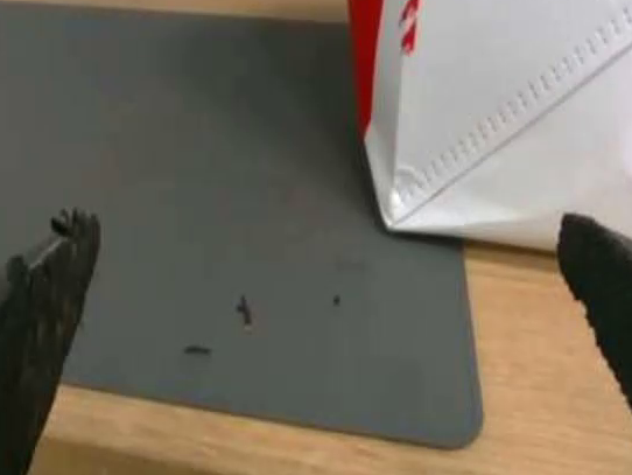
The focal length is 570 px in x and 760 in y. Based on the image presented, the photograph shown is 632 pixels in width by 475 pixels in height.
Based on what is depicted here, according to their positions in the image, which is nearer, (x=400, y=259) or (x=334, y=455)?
(x=334, y=455)

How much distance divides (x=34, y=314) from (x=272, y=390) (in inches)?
5.01

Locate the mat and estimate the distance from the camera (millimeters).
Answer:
[78,130], 358 millimeters

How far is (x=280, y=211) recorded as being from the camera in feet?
0.976

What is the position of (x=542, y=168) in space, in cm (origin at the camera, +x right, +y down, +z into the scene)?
(9.9, -2.3, 25.1)

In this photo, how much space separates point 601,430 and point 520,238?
0.077 metres

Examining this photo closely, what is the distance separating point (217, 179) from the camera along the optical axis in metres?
0.319

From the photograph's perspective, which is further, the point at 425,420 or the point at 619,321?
the point at 425,420

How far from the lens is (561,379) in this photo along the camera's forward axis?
226 millimetres

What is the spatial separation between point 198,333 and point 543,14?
17.2 cm

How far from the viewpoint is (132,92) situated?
40.2cm

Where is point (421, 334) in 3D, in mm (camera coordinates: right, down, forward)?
(44, 30, 237)

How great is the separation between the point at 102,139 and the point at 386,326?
0.214 meters

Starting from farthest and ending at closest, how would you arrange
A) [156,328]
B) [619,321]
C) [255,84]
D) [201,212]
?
[255,84], [201,212], [156,328], [619,321]

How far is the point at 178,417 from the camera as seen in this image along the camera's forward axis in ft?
0.667

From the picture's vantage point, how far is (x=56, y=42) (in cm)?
47.4

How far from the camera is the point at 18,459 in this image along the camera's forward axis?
0.088 m

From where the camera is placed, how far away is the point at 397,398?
213 mm
